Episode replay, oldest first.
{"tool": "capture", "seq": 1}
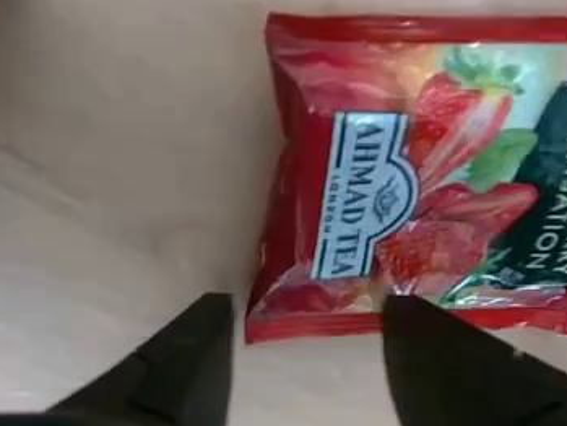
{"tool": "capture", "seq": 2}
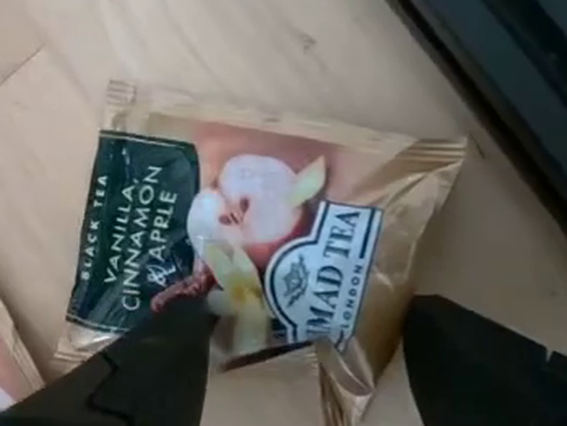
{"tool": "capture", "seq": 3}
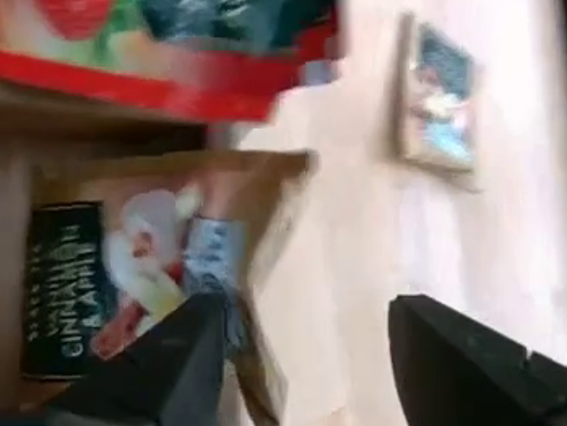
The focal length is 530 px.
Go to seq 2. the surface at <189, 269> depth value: 9.4 cm
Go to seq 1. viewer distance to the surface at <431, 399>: 8.3 cm
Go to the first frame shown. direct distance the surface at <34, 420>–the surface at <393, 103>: 8.0 cm
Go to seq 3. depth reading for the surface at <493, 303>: 30.8 cm
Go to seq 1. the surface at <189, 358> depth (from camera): 7.2 cm
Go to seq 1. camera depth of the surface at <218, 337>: 8.3 cm
